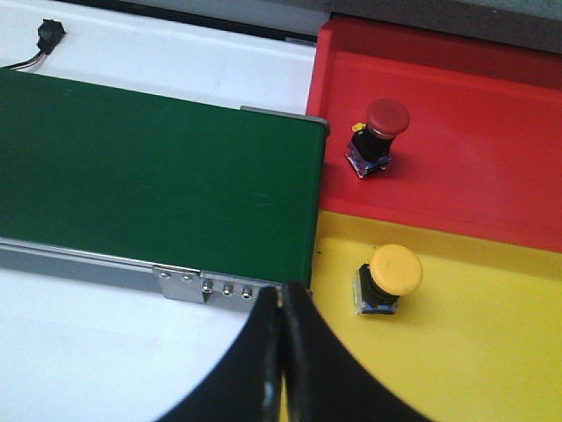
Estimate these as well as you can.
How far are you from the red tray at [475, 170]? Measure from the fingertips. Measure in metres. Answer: around 0.390 metres
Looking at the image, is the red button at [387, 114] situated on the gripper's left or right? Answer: right
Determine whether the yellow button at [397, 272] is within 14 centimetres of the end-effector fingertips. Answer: no
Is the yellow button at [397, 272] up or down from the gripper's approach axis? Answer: down
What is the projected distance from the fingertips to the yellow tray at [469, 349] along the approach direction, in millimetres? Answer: around 195 millimetres
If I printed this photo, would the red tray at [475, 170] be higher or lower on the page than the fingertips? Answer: higher
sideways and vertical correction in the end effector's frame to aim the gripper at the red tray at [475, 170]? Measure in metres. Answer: 0.197 metres to the right; 0.057 metres down
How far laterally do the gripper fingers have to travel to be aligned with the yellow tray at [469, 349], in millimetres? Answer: 152 millimetres to the right
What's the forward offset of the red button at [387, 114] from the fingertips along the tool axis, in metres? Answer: around 0.278 metres
